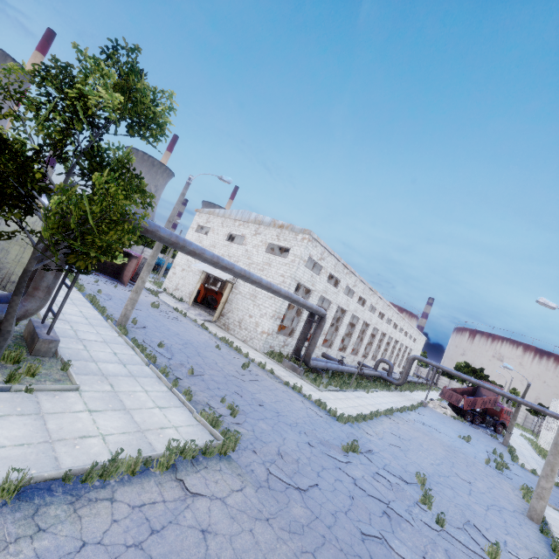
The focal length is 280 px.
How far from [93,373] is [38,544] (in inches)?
227

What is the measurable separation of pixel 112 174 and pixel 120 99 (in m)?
2.14

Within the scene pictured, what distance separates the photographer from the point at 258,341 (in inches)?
957

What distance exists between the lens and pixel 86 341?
36.6 ft

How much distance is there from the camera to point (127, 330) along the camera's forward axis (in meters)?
13.5

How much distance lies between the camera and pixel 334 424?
550 inches

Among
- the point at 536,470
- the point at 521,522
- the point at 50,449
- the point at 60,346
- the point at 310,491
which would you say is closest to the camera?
the point at 50,449

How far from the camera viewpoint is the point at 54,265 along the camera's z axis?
8414mm

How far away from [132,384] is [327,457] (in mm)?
7404

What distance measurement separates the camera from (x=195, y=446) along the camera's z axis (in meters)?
7.05

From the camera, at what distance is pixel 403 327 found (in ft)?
180

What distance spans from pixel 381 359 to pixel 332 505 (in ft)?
109

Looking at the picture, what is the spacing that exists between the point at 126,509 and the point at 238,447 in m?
3.87

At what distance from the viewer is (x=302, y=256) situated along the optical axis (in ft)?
81.3

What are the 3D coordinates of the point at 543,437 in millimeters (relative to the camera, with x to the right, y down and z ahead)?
(41328, 24660, 43719)

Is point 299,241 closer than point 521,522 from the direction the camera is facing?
No

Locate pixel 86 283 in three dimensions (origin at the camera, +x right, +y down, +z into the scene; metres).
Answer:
(-14.67, 0.30, 21.19)

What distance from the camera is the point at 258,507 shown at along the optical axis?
6.45 meters

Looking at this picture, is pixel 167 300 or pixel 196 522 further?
pixel 167 300

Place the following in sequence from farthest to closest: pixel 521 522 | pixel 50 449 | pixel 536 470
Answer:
pixel 536 470 → pixel 521 522 → pixel 50 449

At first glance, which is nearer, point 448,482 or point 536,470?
point 448,482

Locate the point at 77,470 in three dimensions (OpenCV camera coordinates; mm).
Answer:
(-3801, 3587, 5254)

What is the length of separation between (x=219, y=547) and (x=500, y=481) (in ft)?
64.6
